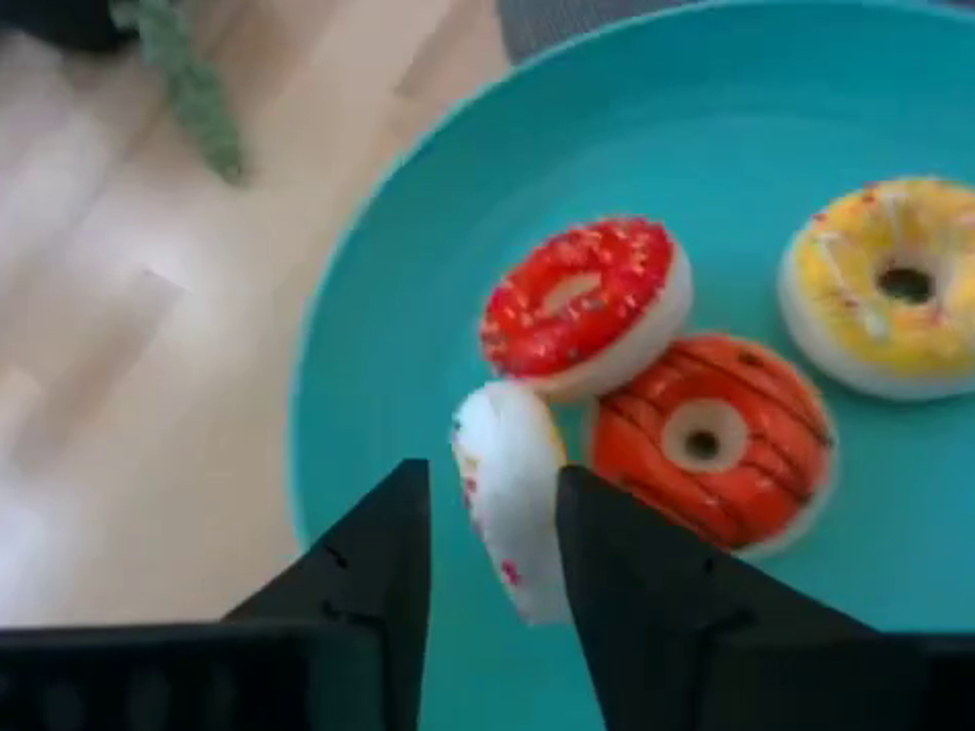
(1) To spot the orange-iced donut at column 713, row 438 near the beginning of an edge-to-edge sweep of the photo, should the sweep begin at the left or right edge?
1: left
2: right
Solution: 2
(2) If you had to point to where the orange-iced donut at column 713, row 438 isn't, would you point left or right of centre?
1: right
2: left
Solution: 2
